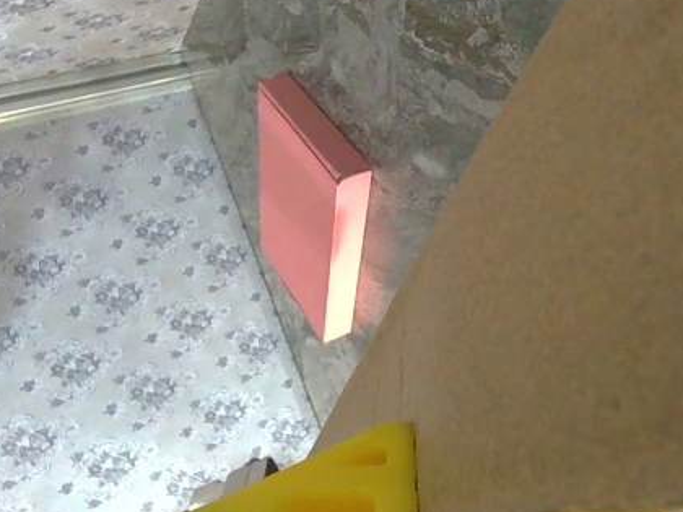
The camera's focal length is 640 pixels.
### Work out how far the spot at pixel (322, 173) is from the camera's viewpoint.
45.4cm.

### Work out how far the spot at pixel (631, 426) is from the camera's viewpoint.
5.5cm.

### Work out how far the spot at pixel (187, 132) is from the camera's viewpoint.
80.9cm.

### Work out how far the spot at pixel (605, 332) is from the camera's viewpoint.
6.1cm.

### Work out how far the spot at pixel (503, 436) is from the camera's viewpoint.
7.1cm.

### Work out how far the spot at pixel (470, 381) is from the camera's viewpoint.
8.2cm.

